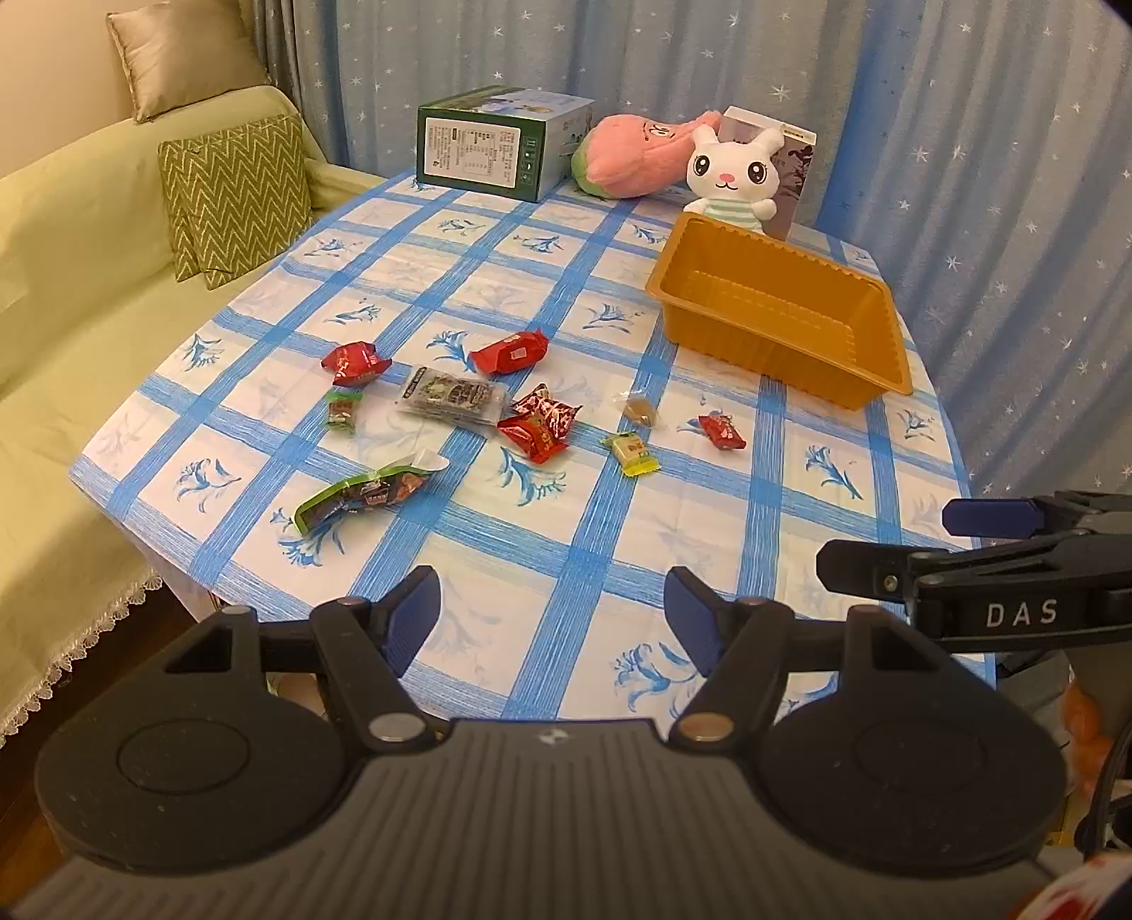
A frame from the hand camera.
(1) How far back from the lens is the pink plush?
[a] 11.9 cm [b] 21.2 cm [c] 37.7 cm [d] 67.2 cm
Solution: d
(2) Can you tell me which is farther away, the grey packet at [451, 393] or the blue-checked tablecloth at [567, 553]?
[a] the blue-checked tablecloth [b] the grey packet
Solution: b
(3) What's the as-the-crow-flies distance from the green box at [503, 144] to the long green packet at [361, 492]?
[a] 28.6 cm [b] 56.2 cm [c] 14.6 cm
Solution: b
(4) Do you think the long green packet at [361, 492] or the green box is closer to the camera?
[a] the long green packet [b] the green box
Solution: a
